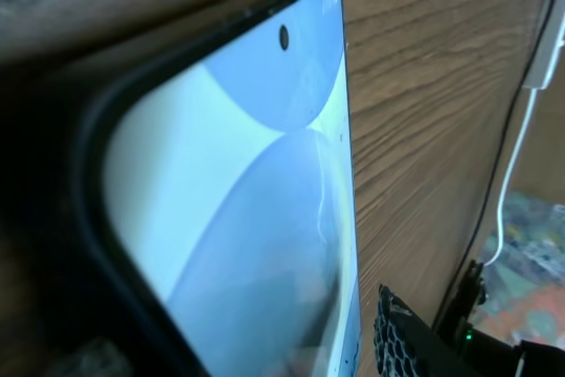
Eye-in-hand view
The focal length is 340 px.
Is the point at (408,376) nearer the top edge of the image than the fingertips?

No.

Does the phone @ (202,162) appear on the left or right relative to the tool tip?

To center on the phone, the arm must translate left.

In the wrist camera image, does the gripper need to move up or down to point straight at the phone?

As shown by the wrist cam, the gripper reaches the phone in aim by moving up.

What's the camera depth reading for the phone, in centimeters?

The camera sees the phone at a depth of 6.6cm.

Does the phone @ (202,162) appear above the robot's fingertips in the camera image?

Yes.

